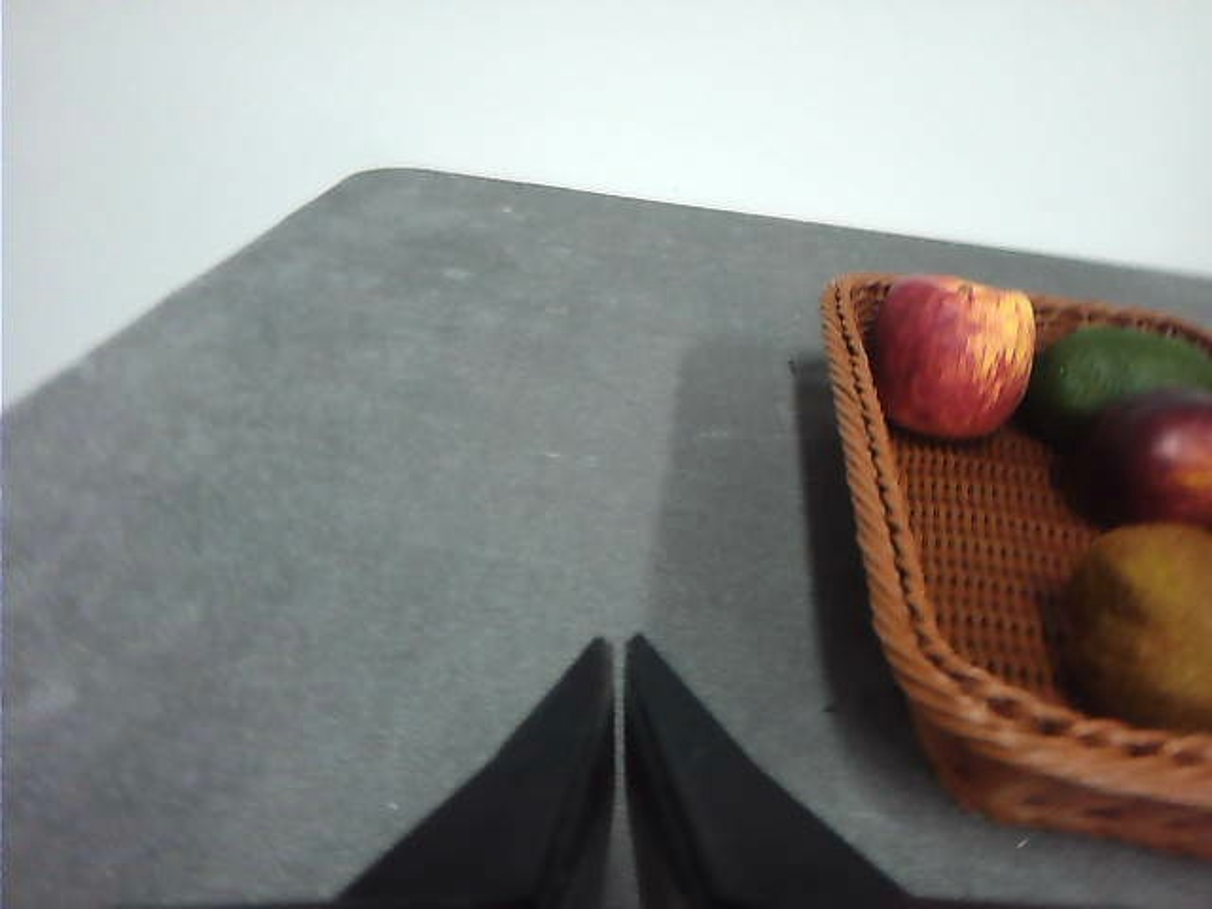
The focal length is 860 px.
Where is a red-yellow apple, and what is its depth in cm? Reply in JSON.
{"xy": [953, 336], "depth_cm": 36.1}
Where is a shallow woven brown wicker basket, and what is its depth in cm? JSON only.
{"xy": [970, 538], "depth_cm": 33.7}
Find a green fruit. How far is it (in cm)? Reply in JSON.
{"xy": [1105, 364], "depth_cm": 37.8}
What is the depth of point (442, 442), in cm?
37.4
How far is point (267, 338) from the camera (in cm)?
43.5
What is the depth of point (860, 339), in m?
0.37
